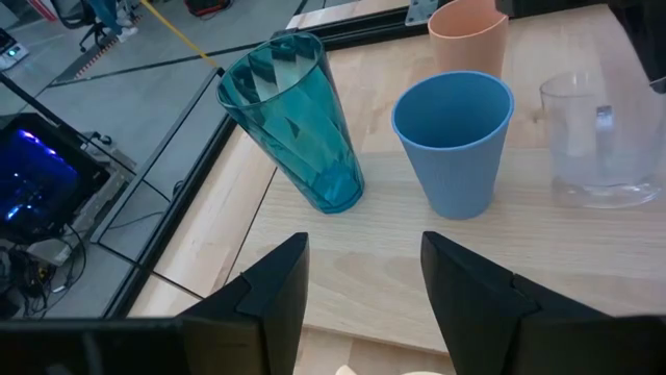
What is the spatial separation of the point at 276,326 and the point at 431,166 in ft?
0.626

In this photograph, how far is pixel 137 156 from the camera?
236.3cm

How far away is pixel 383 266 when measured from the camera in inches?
11.65

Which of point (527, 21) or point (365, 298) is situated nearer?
point (365, 298)

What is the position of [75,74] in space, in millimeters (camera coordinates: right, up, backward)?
(-3034, 1360, -3883)

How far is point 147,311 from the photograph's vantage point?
16.23 inches

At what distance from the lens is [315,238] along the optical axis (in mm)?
339

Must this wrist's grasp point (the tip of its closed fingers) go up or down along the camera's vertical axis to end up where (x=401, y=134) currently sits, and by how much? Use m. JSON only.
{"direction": "up", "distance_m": 0.058}

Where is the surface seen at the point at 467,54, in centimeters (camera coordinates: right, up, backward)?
(13.1, 13.6, -33.3)

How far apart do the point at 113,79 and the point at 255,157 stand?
390.6cm

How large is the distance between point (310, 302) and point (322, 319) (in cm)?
1.9

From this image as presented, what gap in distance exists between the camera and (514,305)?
6.1cm

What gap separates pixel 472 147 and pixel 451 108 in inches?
2.94

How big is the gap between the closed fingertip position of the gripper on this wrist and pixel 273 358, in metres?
0.051

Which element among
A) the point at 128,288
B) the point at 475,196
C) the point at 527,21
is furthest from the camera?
the point at 527,21

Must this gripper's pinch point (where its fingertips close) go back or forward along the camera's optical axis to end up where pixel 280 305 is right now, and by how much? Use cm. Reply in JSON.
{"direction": "back", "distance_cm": 3.9}

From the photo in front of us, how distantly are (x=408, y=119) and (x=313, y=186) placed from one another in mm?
105

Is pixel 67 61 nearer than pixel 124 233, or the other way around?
pixel 124 233

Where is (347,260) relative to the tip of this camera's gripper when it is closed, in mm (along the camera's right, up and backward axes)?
(0, -45, -202)

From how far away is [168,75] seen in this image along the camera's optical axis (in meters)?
3.101

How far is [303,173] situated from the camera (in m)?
0.295

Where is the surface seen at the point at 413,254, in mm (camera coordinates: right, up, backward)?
(68, -55, -293)

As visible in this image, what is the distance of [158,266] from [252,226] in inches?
6.87

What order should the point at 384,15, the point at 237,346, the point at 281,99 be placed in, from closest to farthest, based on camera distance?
the point at 237,346 → the point at 281,99 → the point at 384,15

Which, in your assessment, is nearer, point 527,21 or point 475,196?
point 475,196

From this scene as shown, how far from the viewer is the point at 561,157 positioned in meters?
0.301

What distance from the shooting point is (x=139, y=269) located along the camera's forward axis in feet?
1.432
